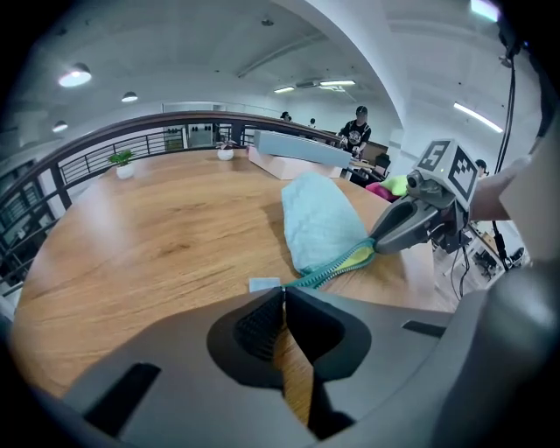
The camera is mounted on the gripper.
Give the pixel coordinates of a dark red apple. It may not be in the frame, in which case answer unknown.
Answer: unknown
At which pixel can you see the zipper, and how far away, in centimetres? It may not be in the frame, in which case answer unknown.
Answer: (329, 269), 13.8 cm
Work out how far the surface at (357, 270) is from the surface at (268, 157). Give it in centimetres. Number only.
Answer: 38.8
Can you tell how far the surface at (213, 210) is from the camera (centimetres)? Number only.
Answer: 20.6
